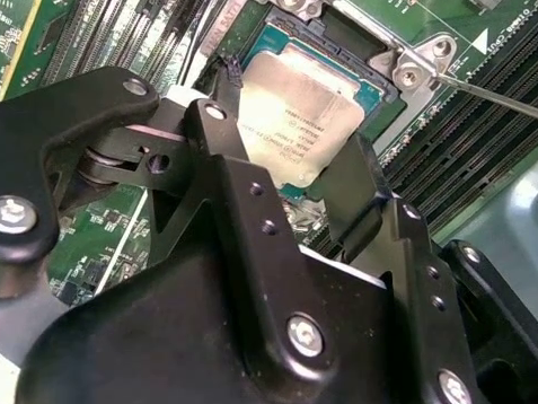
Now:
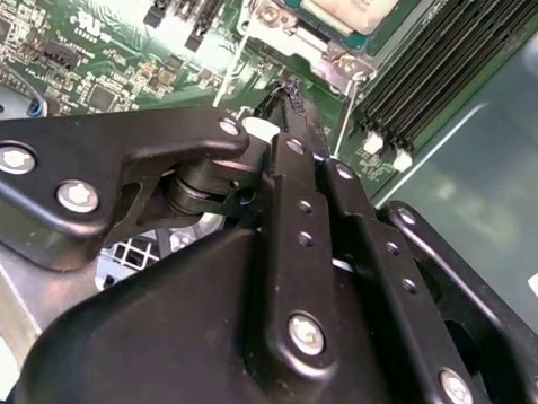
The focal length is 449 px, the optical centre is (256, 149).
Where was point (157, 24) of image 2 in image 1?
hidden
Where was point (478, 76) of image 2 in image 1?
[450, 223]
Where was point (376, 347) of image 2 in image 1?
on the gripper
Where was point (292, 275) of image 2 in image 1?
on the gripper
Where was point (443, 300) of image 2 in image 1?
on the gripper
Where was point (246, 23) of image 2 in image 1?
hidden
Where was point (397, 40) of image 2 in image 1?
hidden
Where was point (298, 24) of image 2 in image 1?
hidden
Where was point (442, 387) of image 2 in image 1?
on the gripper
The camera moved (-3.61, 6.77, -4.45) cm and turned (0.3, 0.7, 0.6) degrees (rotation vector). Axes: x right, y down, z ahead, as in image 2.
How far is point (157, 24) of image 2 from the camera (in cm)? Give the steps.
Same point in image 1: hidden, so can't triangulate
Depth by eye: about 19.8 cm
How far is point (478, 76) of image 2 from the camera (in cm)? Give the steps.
Same point in image 1: (450, 223)
Lens distortion: small
With the camera's turn undone = (450, 223) rotated by (-0.3, -0.7, -0.6) degrees = (444, 223)
Disparity in y = 223 - 76 = 147 px
Pixels from centre = 223 - 149 = 74 px
Depth = (focal length * move down - pixels from centre * move ahead) / disparity = (449 * 6.77 - 74 * (-4.45)) / 147 = (3039.73 - (-329.3)) / 147 = 3369.03 / 147 = 22.9 cm
